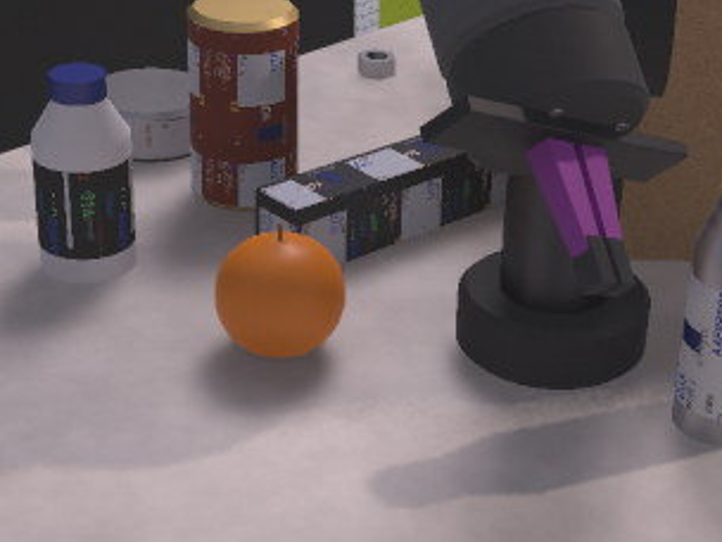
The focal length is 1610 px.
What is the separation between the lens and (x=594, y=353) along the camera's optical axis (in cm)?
81.3

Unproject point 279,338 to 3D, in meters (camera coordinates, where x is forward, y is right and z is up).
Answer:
(0.818, -0.041, -0.034)

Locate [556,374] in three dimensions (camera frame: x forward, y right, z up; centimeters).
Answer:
(81.6, 10.0, -5.3)

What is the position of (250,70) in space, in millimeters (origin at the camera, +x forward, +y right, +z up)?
(950, -64, 118)

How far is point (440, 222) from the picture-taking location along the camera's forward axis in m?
0.983

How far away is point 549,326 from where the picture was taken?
0.813 metres

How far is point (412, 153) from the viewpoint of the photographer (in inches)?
38.20

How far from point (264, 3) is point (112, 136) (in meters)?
0.144

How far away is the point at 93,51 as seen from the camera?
1496mm

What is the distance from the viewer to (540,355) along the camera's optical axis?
0.812 m

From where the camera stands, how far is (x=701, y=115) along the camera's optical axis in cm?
90.9

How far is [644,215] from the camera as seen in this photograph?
0.939 meters

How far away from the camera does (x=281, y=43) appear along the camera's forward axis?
3.124 ft
